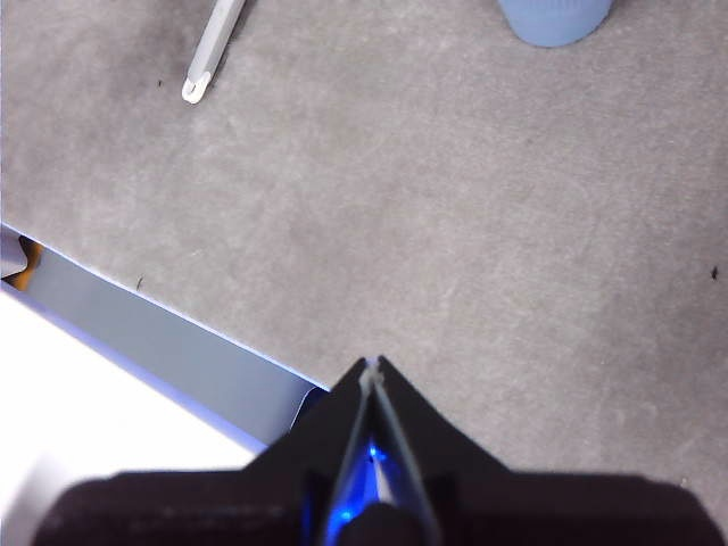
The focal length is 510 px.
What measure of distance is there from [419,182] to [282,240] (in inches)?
3.77

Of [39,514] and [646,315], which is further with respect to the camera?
[39,514]

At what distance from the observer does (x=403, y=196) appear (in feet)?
0.996

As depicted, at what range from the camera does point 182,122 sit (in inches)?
15.17

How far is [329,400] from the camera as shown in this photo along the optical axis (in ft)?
0.321

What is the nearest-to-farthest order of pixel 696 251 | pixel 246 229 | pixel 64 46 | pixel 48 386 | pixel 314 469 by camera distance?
pixel 314 469 < pixel 696 251 < pixel 246 229 < pixel 48 386 < pixel 64 46

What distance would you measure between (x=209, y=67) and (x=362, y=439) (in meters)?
0.359

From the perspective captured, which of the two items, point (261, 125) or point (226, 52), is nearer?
point (261, 125)

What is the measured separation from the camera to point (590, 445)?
24.1cm

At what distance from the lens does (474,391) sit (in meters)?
0.266

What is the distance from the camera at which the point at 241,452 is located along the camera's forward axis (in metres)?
0.309

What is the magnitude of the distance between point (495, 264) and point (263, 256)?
149mm

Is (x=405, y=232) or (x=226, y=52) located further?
(x=226, y=52)

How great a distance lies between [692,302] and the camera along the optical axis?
0.777 feet

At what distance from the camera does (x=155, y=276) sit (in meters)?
0.365

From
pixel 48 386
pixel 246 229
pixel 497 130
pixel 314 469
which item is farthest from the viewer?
pixel 48 386

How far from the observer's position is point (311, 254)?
0.320 meters

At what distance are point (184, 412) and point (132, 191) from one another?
17.4 centimetres

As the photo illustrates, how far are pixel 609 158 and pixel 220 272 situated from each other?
0.245 m

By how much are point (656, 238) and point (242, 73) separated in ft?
0.954

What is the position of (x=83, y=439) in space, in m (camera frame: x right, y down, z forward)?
(-0.201, 0.117, 0.358)

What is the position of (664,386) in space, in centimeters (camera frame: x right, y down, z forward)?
(13.3, 5.2, 23.4)

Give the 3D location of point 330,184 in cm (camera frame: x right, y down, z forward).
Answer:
(-2.7, -5.5, 32.5)
